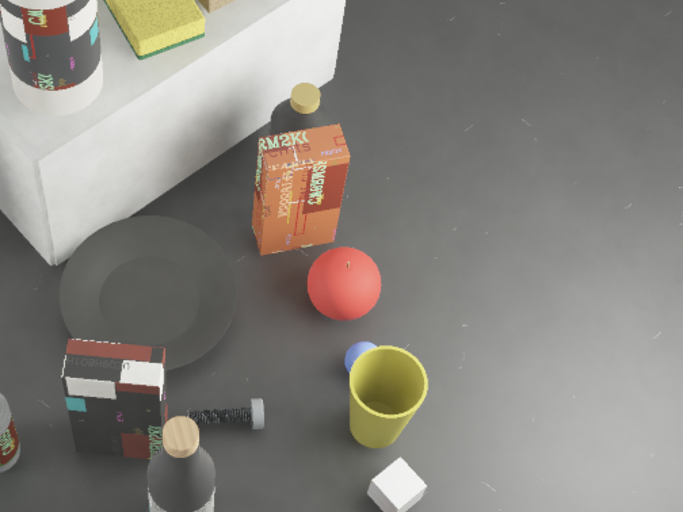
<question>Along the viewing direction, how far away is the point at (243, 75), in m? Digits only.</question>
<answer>1.40</answer>
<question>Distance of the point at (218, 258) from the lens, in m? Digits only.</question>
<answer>1.40</answer>
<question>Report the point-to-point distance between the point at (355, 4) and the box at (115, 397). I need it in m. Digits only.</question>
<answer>0.66</answer>
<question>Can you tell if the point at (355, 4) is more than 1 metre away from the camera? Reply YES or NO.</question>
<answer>YES</answer>
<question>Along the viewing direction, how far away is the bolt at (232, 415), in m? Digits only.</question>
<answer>1.32</answer>
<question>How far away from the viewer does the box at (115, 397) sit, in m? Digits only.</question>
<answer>1.18</answer>
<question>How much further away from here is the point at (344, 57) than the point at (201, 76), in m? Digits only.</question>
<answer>0.25</answer>
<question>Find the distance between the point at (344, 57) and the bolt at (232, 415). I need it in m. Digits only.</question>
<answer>0.49</answer>
